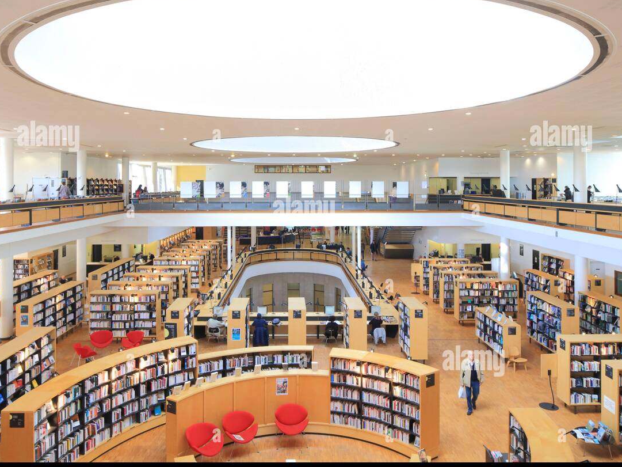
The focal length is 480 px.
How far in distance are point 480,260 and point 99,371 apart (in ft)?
66.2

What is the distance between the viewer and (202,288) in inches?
858

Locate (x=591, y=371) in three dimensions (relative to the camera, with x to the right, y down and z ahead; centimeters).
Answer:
(586, 289, 1005)

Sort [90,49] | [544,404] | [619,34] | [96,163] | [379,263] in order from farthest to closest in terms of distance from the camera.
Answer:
[379,263]
[96,163]
[544,404]
[90,49]
[619,34]

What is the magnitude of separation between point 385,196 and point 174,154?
10.4 meters

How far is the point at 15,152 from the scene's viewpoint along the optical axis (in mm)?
21012

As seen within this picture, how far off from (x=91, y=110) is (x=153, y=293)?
642cm

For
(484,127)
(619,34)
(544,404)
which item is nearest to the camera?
(619,34)

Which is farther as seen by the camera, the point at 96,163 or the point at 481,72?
the point at 96,163

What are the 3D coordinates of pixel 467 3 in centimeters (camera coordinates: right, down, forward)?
(251, -369, 773)

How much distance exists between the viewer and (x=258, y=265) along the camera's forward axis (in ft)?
80.3

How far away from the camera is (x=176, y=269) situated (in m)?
19.2

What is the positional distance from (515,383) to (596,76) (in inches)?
283

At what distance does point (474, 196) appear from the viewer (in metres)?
19.0

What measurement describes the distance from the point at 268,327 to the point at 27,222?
7.30 meters

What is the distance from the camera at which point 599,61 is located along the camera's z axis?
6.40 meters

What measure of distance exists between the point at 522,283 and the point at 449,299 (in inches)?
226

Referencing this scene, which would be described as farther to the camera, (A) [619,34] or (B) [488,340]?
(B) [488,340]

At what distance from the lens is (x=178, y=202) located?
64.1ft

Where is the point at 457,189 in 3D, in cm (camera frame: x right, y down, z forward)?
(782, -236, 2562)

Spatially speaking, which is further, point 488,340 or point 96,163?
point 96,163

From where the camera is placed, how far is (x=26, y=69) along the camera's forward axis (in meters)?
6.89

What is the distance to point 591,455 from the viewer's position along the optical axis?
818cm
